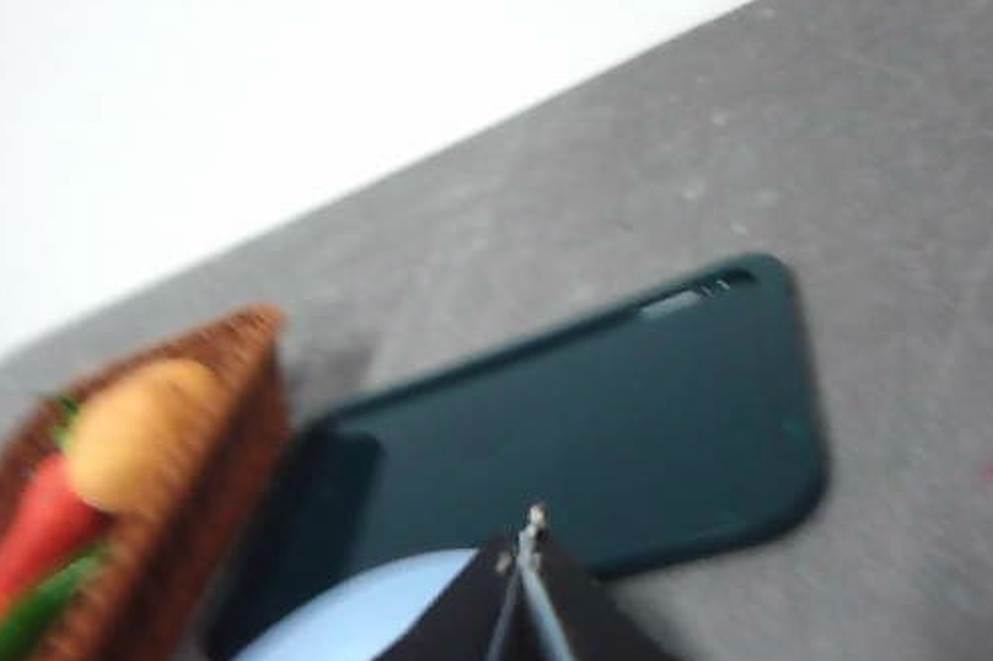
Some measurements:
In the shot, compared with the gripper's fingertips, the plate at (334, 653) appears lower.
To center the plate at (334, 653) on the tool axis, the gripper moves 0.066 m left and 0.139 m down.
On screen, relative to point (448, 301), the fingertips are lower.
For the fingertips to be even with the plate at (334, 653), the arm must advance 0.153 m.
